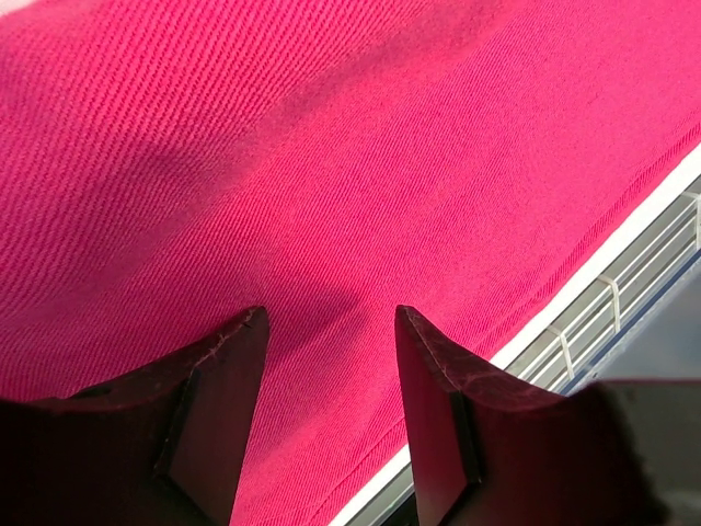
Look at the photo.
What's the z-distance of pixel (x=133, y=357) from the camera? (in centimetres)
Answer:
I'd say 12.6 centimetres.
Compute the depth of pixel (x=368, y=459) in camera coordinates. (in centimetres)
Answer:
21.5 centimetres.
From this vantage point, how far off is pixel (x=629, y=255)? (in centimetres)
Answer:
It's 28.9 centimetres away.
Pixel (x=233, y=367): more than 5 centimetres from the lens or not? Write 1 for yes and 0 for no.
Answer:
1
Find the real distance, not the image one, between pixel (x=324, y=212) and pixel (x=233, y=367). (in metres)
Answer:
Around 0.055 metres.
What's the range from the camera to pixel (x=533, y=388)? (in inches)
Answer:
Pixel (x=533, y=388) sits about 3.1 inches away.
